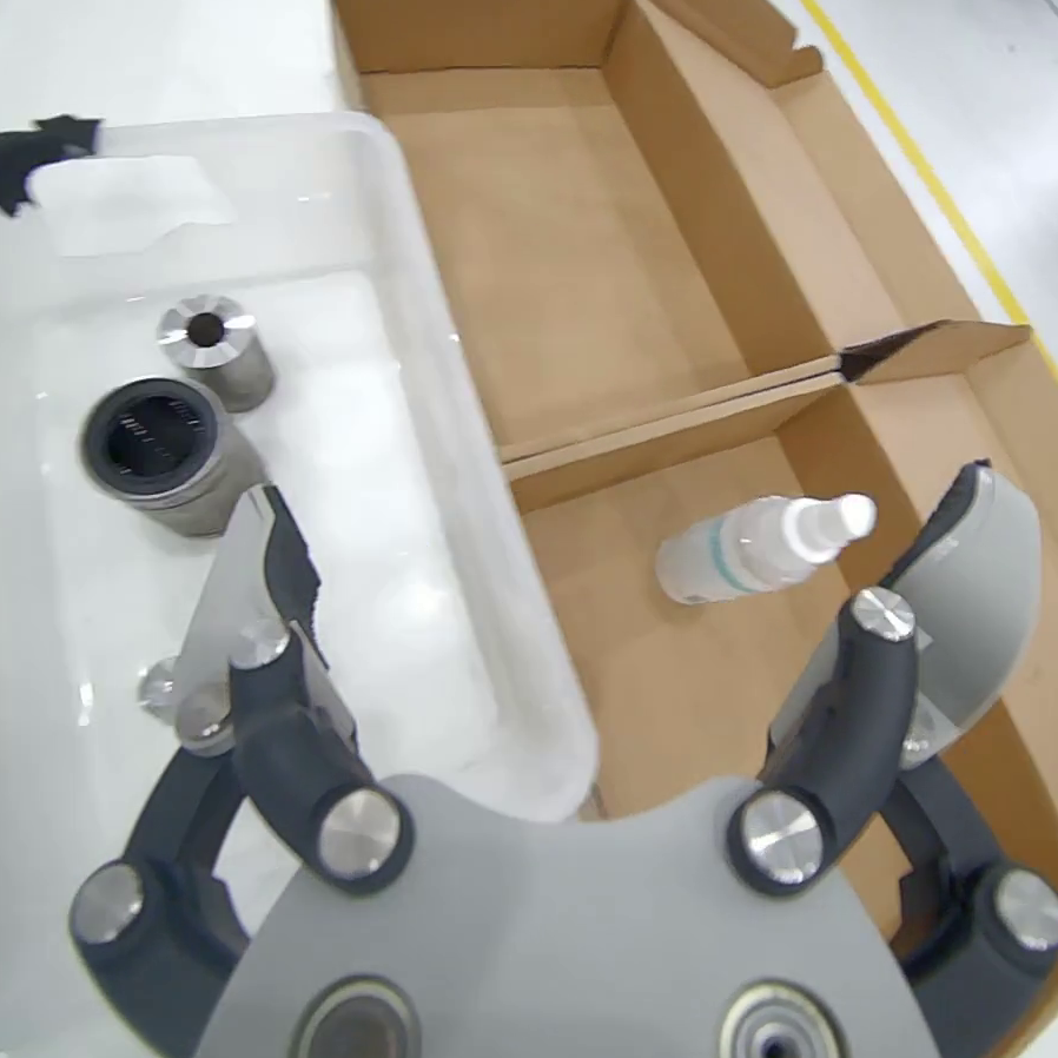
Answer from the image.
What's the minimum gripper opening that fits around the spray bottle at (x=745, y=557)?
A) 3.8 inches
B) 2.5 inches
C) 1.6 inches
C)
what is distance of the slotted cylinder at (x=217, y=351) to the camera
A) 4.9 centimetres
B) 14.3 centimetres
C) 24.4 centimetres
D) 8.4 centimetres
C)
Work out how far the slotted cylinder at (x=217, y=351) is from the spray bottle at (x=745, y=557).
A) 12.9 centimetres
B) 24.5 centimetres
B)
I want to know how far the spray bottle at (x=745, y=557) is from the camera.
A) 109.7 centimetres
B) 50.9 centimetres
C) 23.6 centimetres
C)
